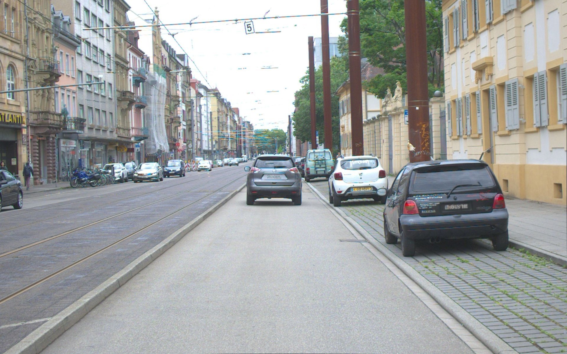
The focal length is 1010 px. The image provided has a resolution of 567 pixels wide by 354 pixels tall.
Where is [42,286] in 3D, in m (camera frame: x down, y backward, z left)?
(1.29, -11.60, 2.75)

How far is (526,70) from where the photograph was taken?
87.6 ft

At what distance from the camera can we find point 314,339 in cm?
855

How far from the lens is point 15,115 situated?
60971 mm

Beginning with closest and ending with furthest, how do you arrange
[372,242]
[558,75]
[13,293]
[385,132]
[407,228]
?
[13,293]
[407,228]
[372,242]
[558,75]
[385,132]

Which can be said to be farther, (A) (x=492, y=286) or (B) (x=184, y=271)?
(B) (x=184, y=271)

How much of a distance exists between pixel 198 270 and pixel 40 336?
223 inches

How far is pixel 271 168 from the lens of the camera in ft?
106

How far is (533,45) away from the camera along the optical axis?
26417 millimetres

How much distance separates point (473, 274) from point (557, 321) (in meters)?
3.67

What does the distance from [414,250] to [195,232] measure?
20.7 feet

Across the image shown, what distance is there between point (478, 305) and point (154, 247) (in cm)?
718

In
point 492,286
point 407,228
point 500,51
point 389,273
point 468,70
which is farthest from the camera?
point 468,70

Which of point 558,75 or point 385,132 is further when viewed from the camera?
point 385,132

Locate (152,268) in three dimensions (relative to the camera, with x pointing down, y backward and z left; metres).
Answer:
(1.29, -13.87, 1.77)

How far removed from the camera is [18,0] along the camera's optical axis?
63811 mm

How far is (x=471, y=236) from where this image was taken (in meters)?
14.6

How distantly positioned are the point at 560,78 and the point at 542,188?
3152mm

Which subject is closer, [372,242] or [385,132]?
[372,242]

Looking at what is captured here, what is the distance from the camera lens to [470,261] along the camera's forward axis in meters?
14.1

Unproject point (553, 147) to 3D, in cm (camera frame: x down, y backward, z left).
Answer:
(-63, -2483, -667)

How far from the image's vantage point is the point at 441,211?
48.2 ft

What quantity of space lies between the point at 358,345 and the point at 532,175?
19.5m
